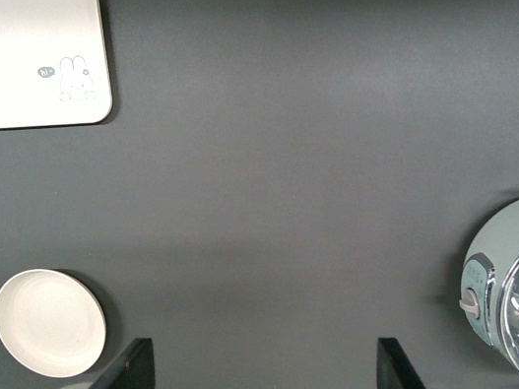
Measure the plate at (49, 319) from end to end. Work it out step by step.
Actual size ≈ 20.1 cm
Opposite edges: (8, 281), (92, 364)
Size in the image = √((92 - 8)² + (364 - 281)²) = 118 px
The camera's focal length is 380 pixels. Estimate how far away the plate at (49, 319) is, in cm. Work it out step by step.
Distance from the camera = focal length × actual size / size in the image = 380 × 20.1 / 118 = 64.7 cm
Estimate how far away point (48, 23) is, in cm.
55.2
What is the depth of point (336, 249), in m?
0.587
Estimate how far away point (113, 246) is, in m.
0.624
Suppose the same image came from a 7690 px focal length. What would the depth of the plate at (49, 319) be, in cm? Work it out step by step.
Distance from the camera = focal length × actual size / size in the image = 7690 × 20.1 / 118 = 1309.9 cm
